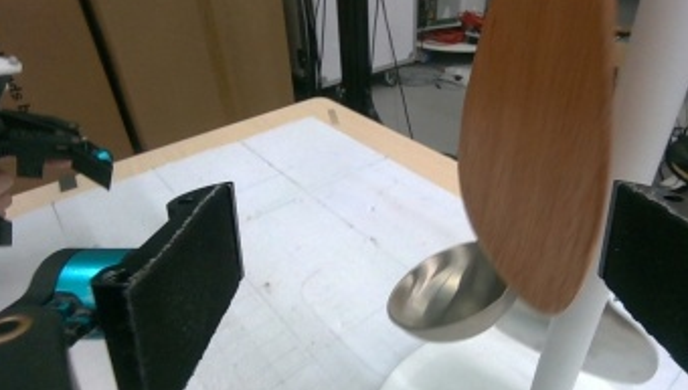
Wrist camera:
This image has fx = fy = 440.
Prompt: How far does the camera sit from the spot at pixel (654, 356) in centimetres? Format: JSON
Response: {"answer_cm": 21.7}

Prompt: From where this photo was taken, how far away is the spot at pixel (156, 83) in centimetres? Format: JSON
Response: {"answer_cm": 183.0}

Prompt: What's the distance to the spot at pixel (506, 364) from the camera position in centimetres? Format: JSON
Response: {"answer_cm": 32.2}

